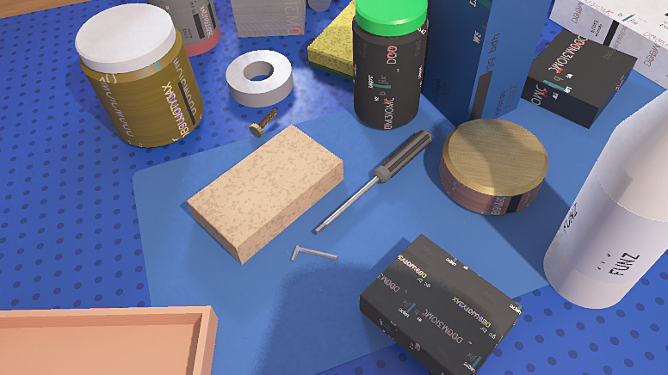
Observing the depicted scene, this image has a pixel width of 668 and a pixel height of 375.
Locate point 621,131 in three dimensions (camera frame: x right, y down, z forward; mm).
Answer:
(159, -31, 285)

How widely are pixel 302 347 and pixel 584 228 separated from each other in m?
0.205

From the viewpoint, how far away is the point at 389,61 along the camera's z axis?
1.380 ft

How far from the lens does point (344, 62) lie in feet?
1.711

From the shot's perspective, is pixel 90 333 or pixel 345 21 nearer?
pixel 90 333

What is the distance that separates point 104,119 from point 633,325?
1.638 ft

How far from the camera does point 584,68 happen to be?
0.489 m

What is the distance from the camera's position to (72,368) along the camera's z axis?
36.3cm

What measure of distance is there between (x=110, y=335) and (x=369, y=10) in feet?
1.035

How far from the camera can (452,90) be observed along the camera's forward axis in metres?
0.467

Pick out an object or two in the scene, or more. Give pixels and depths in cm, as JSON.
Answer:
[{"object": "jar", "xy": [388, 53], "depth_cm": 41.4}, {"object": "box", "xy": [577, 77], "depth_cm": 48.2}, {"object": "bolt", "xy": [259, 127], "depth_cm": 48.4}]

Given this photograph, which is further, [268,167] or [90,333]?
[268,167]

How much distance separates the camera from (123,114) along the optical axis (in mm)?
452

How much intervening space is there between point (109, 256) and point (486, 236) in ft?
1.011

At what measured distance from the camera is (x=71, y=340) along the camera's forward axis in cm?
37.6

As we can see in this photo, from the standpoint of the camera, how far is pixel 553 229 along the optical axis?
418mm

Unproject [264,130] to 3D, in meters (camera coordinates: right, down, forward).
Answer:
(-0.068, -0.056, 0.500)
